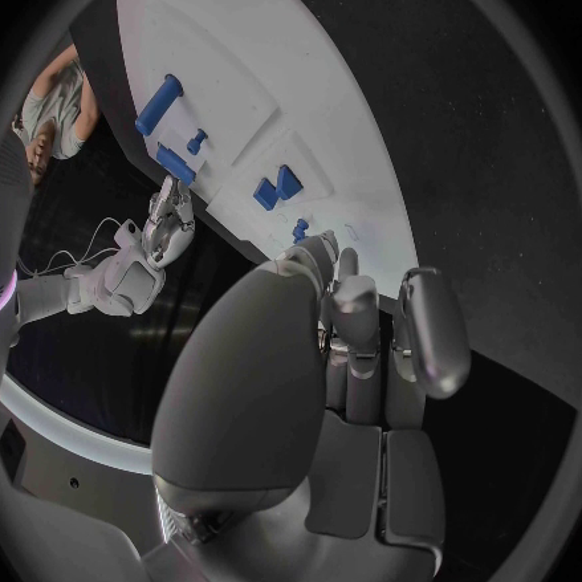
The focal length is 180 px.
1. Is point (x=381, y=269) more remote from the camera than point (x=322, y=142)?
Yes
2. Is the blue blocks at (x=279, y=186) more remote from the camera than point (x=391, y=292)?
No
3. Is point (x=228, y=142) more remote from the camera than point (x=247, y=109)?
Yes
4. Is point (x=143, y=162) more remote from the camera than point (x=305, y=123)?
Yes
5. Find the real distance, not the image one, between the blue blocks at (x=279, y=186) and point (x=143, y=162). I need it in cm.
52.9 cm
